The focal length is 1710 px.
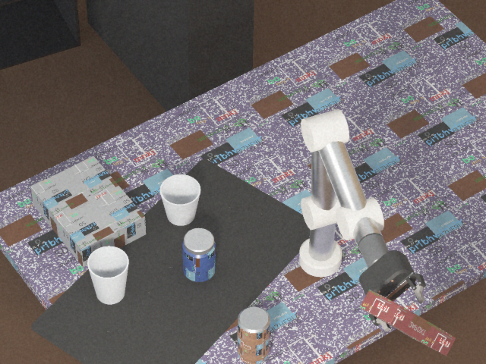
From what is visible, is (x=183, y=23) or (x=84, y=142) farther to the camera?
(x=84, y=142)

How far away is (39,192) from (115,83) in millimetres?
1464

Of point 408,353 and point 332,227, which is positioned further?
point 408,353

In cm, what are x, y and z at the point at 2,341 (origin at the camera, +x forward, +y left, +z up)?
(455.2, 64.0, -42.6)

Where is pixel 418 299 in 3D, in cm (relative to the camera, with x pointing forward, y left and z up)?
(324.3, -33.4, -22.3)

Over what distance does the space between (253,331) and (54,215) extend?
55.3cm

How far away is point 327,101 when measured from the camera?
401.9 cm

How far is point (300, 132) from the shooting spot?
3955mm

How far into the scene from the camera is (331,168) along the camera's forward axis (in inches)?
134.26

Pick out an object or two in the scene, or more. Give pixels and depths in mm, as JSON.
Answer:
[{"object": "cup", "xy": [108, 273], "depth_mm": 3645}]

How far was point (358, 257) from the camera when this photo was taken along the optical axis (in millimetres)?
3719

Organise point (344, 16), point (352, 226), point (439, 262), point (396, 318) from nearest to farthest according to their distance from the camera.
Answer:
point (396, 318)
point (352, 226)
point (439, 262)
point (344, 16)

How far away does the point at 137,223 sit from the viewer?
12.153 feet

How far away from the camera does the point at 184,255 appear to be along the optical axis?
362.4 cm

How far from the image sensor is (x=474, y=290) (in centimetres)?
467.9

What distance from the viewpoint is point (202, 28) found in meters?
4.724

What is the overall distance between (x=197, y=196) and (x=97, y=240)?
9.80 inches

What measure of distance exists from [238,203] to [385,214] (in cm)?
32.9
